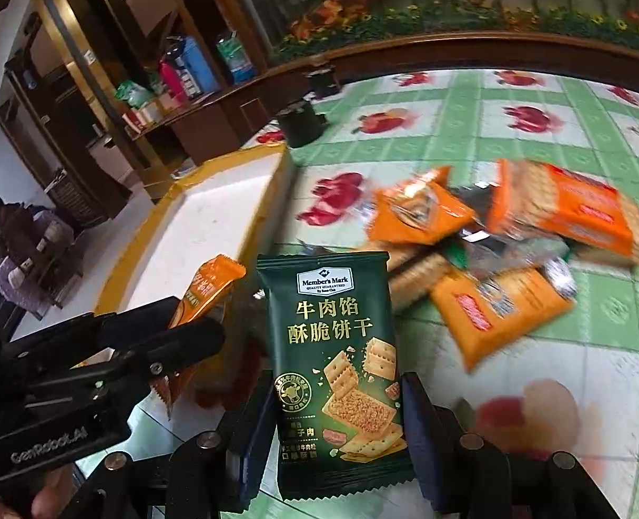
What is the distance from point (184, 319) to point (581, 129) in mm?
465

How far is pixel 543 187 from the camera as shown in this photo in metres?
0.162

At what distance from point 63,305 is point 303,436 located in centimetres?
334.6

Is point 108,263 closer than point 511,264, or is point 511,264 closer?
point 511,264

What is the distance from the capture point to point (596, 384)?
4.84 inches

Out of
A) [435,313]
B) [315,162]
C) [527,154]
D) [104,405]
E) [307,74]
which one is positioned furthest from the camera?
[307,74]

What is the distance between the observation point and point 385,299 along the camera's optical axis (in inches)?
4.69

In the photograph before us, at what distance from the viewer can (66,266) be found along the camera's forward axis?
2.589m

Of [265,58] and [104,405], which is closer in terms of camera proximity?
[104,405]

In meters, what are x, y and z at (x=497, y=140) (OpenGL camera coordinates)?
(0.201, 0.143, -0.314)

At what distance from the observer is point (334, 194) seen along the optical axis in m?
0.336

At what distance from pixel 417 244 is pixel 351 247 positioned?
8.6 cm

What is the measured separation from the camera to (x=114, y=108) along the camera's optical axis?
1.673 metres

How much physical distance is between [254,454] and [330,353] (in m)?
0.046

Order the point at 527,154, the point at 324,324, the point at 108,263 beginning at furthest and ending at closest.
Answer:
the point at 108,263 → the point at 527,154 → the point at 324,324

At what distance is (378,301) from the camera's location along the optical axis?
118mm

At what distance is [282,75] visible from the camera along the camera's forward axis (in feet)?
4.345

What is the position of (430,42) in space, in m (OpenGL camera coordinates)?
(0.404, 0.847, -0.984)

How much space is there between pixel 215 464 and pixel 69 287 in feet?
11.631

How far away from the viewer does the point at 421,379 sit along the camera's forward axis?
0.565 feet

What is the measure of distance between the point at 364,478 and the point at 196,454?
0.060 metres

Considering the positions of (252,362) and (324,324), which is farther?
(252,362)

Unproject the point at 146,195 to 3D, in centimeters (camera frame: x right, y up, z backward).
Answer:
(-188.7, 73.6, -314.5)
